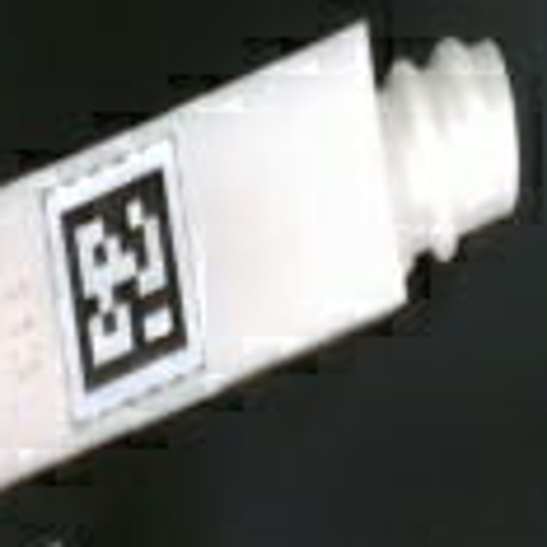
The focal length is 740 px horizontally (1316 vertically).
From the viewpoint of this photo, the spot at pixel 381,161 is 13.7 centimetres away.
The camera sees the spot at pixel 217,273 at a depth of 13.6 centimetres.
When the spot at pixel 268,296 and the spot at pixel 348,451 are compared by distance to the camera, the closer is the spot at pixel 268,296.
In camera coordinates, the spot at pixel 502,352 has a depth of 16.4 centimetres.
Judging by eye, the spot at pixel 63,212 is 13.6 centimetres from the camera.
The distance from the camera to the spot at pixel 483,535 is 16.2 centimetres.
